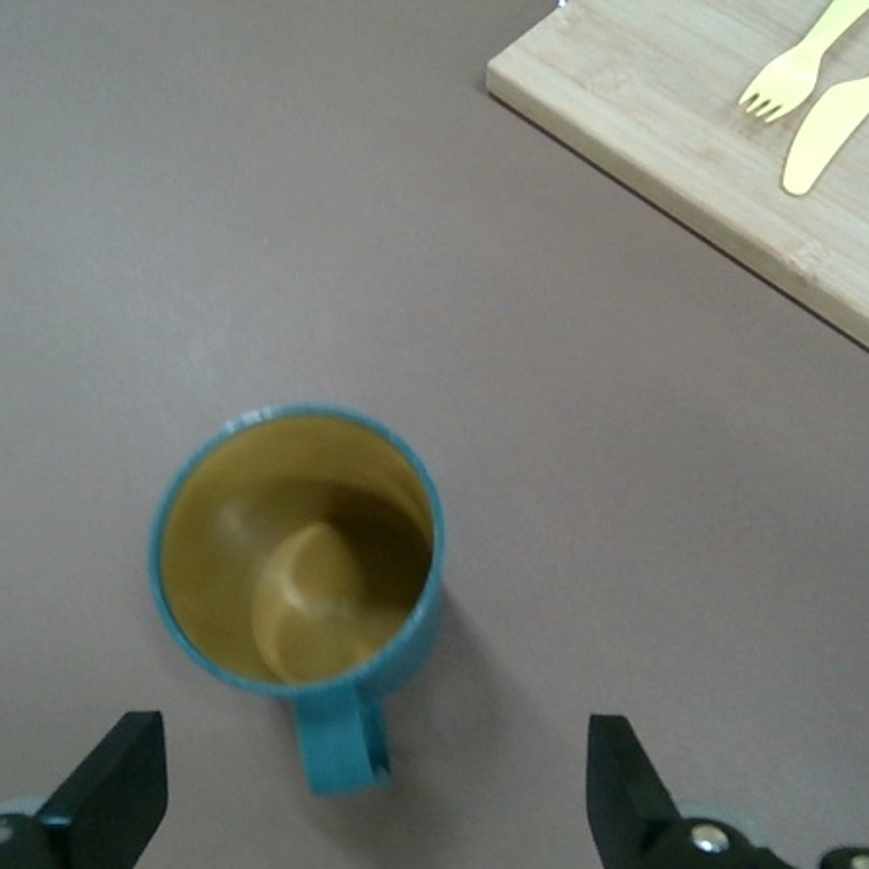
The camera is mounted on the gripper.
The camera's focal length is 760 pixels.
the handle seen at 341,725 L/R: Left
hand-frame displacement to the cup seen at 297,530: 1.6 in left / 1.1 in up / 5.5 in forward
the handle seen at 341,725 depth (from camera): 7.8 in
